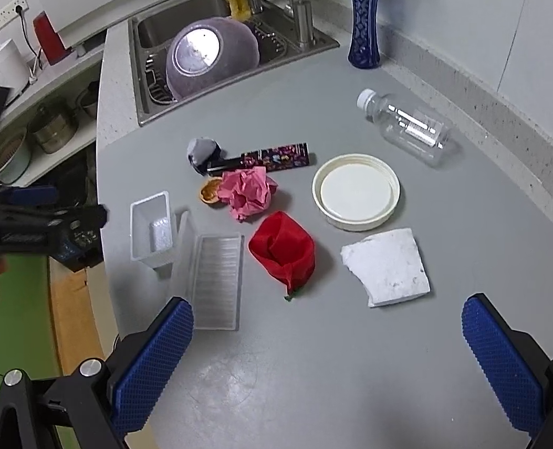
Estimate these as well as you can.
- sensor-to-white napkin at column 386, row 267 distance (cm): 28.3
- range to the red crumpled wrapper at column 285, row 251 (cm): 28.8
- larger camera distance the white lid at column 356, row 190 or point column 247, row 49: point column 247, row 49
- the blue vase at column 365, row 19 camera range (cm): 41.1
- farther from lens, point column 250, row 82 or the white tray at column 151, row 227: point column 250, row 82
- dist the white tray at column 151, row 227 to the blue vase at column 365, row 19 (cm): 43.0
